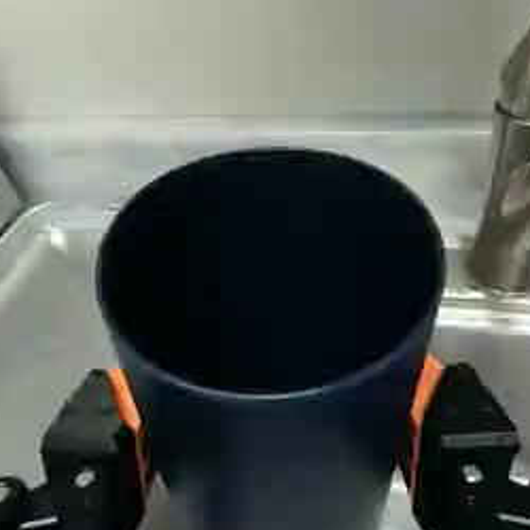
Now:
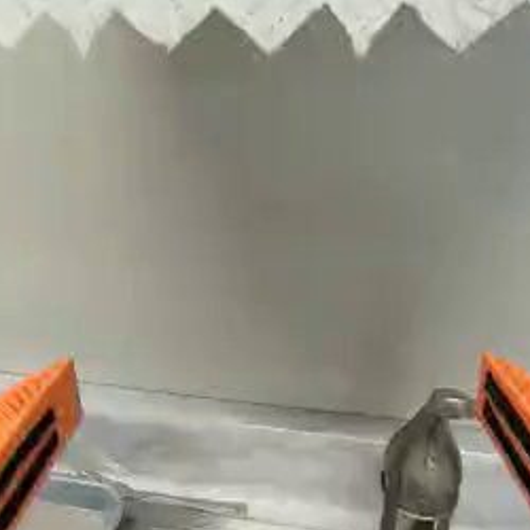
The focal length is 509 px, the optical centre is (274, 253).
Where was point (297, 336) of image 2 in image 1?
[394, 16]
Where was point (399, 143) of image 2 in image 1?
out of view
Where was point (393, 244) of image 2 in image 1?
out of view
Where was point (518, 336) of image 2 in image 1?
out of view
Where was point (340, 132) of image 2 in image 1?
out of view
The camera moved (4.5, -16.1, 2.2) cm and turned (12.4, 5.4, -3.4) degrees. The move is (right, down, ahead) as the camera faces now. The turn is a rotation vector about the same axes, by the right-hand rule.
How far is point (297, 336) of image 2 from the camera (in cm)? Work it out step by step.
In image 1: (394, 16)
Lens distortion: small
With the camera's turn undone = (394, 16) rotated by (-12.4, -5.4, 3.4) degrees = (347, 148)
Shift in y = 148 - 336 = -188 px
Pixels from centre = 148 - 253 = -105 px
Depth = (focal length * move down - pixels from centre * move ahead) / shift = (509 * (-16.1) - (-105) * 2.2) / (-188) = (-8194.9 - (-231)) / (-188) = -7963.9 / (-188) = 42.4 cm
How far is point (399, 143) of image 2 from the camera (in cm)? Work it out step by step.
In image 1: out of view, so can't triangulate
Estimated depth: about 32.3 cm
